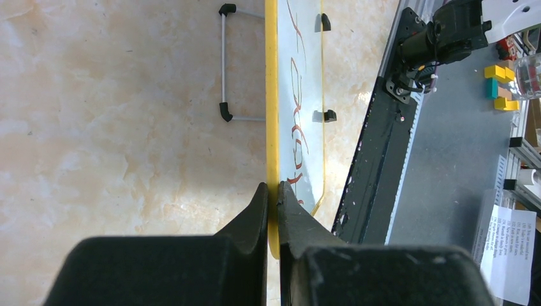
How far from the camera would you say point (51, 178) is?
271 mm

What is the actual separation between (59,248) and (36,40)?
20.8 centimetres

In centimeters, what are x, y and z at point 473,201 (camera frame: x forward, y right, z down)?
(64.6, 47.1, 11.4)

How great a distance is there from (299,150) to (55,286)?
7.36 inches

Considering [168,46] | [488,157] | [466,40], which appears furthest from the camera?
[488,157]

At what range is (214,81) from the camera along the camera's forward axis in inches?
14.09

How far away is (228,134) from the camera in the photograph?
1.191ft

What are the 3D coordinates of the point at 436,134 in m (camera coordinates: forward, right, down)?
(0.590, 0.348, -0.039)

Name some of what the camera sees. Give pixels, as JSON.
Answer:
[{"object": "wire stand", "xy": [223, 64]}]

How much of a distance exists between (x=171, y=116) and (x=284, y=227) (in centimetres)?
28.3

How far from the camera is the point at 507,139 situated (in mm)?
752

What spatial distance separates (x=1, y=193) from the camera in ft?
0.827

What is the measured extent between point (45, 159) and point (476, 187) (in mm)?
814

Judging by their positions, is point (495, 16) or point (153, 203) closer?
point (153, 203)

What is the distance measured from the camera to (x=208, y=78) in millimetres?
354

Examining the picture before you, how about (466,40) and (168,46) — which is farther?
(466,40)

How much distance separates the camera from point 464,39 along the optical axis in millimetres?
421

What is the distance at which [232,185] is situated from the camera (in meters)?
0.363
